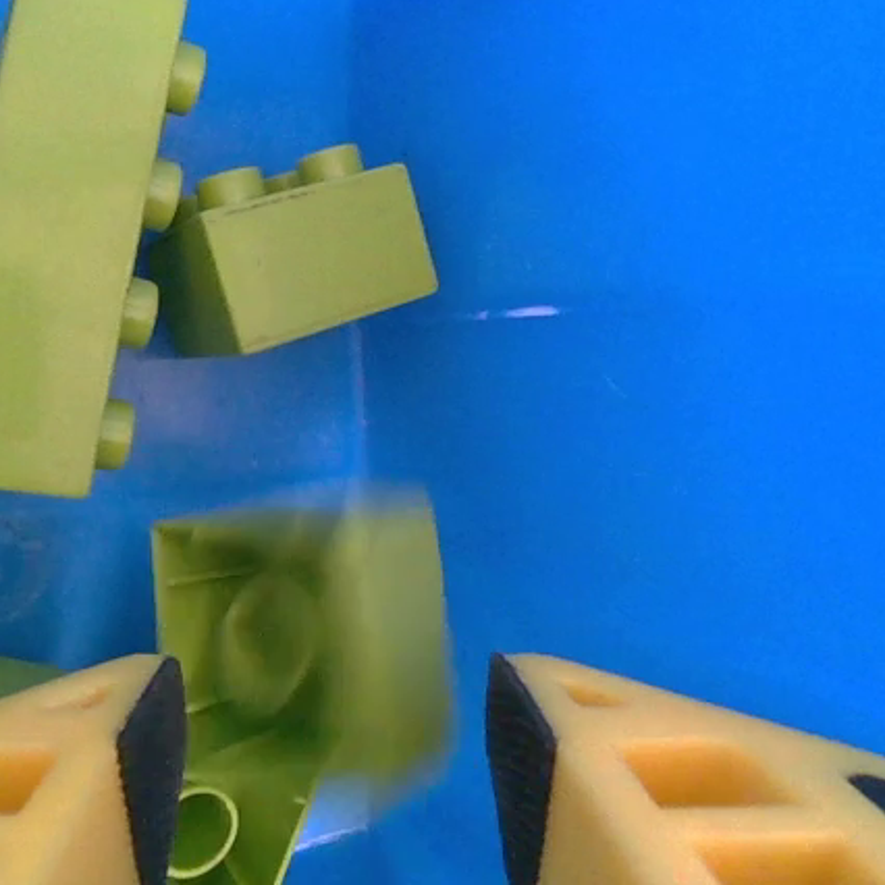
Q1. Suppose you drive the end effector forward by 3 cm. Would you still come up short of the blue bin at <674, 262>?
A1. no

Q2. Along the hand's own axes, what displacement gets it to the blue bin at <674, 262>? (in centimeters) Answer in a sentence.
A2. The TCP reaches the blue bin at <674, 262> after a tool-frame translation of 3.7 cm to the right, 4.6 cm up and 1.7 cm forward.

